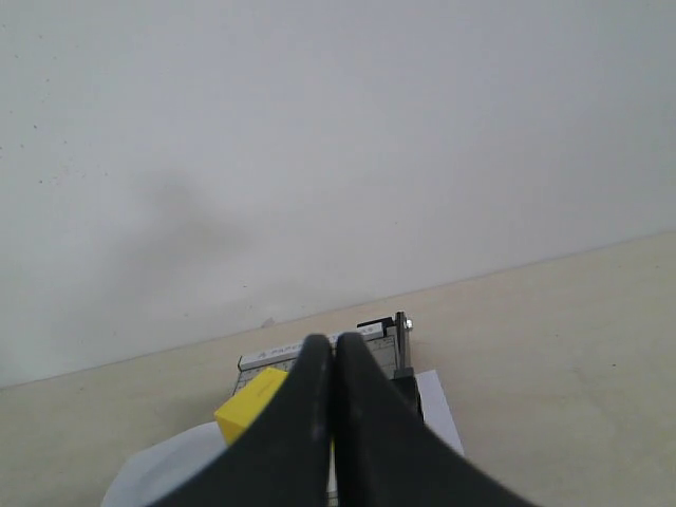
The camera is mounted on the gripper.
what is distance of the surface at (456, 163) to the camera Looks like 62.4 centimeters.
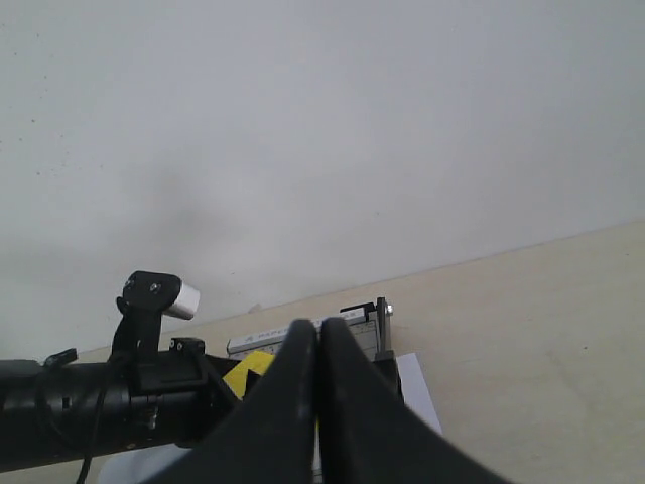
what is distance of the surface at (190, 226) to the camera Looks like 68.9 centimeters.
